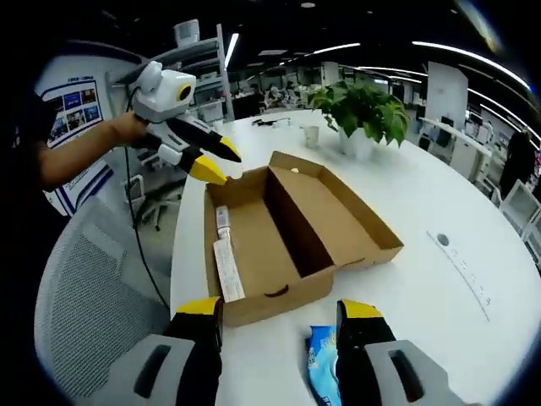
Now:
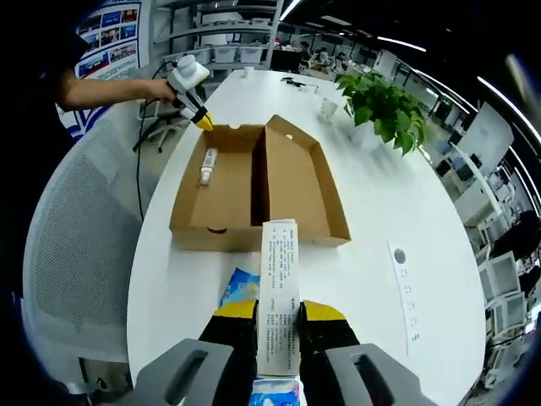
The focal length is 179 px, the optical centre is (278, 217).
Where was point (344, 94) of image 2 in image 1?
[322, 112]
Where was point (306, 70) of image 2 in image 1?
[265, 111]
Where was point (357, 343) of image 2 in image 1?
on the gripper
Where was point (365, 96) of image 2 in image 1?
[342, 106]
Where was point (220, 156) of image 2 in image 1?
[232, 212]
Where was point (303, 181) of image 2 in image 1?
[331, 208]
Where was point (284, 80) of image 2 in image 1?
[255, 124]
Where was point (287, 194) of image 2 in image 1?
[328, 226]
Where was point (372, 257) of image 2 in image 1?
[423, 252]
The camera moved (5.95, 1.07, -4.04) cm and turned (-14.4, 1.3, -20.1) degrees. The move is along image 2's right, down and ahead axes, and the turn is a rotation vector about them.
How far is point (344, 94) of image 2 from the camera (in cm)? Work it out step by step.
Same point in image 1: (322, 112)
Lens distortion: too large to triangulate
Estimated depth ≈ 48.5 cm
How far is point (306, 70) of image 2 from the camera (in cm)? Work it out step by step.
Same point in image 1: (265, 111)
Lens distortion: too large to triangulate
Estimated depth ≈ 376.9 cm
